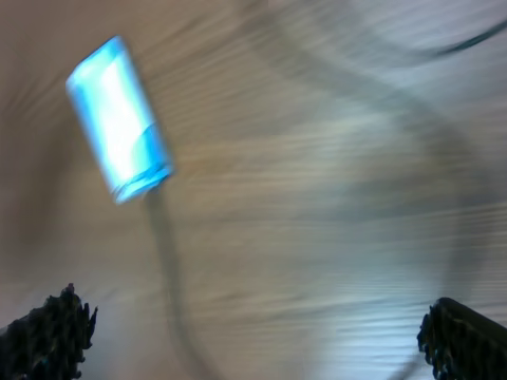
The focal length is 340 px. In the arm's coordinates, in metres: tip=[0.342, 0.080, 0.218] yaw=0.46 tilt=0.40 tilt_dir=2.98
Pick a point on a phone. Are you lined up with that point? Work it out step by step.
Phone: pixel (107, 95)
Going straight down, the gripper lands at: (350, 181)
Error right in the picture ≈ -0.263 m
Error up in the picture ≈ 0.079 m
Picture right, in the arm's axes = (cos(yaw), sin(yaw)) = (cos(0.46), sin(0.46)) = (0.896, 0.444)
Picture up, in the arm's axes = (-sin(yaw), cos(yaw)) = (-0.444, 0.896)
Move = error right × picture right + error up × picture up = -0.263 × (0.896, 0.444) + 0.079 × (-0.444, 0.896) = (-0.271, -0.046) m
Target = tip + move = (0.342, 0.080) + (-0.271, -0.046) = (0.071, 0.034) m
Distance to move = √((-0.271)² + (-0.046)²) = 0.275 m
Lined up (within 0.02 m)? 0.275 ≥ 0.02, so no
